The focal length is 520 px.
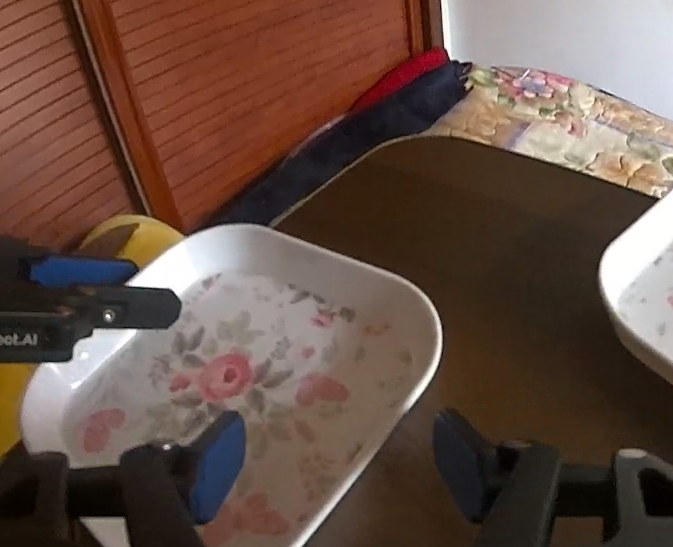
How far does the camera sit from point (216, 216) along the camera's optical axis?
839mm

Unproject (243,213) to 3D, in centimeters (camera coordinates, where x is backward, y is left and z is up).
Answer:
(-77.6, 13.9, 9.1)

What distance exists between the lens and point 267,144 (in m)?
0.88

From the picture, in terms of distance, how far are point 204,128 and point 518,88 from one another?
2.409 ft

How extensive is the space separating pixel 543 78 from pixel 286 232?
111.3 cm

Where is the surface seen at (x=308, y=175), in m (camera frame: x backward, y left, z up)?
(-0.826, 0.044, 0.157)

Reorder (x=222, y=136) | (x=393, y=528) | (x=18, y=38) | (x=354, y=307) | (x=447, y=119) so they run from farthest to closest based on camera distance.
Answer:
(x=447, y=119) → (x=222, y=136) → (x=18, y=38) → (x=354, y=307) → (x=393, y=528)

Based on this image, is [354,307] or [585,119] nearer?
[354,307]

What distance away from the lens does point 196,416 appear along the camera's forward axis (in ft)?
0.57

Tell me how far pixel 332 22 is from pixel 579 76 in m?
1.37

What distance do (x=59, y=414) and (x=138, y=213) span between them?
643 mm

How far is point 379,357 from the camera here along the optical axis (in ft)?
0.63

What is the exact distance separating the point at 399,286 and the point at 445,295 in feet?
0.12

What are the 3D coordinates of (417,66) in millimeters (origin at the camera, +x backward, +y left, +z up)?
(-1066, -172, 451)

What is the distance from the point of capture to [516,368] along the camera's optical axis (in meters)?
0.19

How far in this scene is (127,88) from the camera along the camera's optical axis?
2.068 feet

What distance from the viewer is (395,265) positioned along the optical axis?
248mm

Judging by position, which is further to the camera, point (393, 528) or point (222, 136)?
point (222, 136)

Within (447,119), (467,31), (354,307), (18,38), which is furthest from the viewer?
(467,31)

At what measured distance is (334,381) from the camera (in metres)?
0.19

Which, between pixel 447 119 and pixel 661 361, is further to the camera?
pixel 447 119

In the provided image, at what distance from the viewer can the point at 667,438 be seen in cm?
15.5

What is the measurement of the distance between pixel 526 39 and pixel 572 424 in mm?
2091
